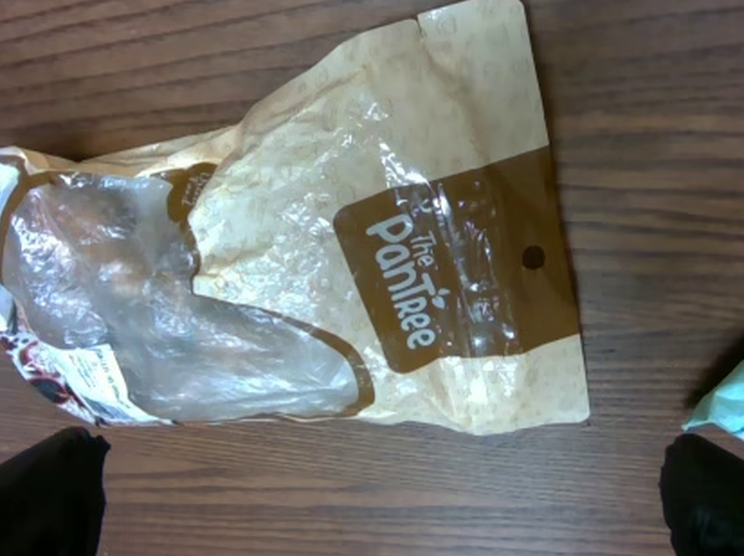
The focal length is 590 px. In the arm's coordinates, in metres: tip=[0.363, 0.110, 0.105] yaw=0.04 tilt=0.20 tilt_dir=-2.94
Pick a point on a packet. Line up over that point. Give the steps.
Packet: at (298, 265)
Spot straight below the gripper: (455, 234)
Gap right in the picture ≈ -0.044 m
Gap up in the picture ≈ -0.009 m
Picture right, in the arm's axes = (cos(yaw), sin(yaw)) = (cos(0.04), sin(0.04)) = (0.999, 0.040)
Picture up, in the arm's axes = (-sin(yaw), cos(yaw)) = (-0.040, 0.999)
Move = gap right × picture right + gap up × picture up = -0.044 × (0.999, 0.040) + (-0.009) × (-0.040, 0.999) = (-0.044, -0.011) m
Target = tip + move = (0.363, 0.110) + (-0.044, -0.011) = (0.319, 0.099) m
Distance to move = √((-0.044)² + (-0.011)²) = 0.045 m
Already lined up (within 0.02 m)? 0.045 ≥ 0.02, so no
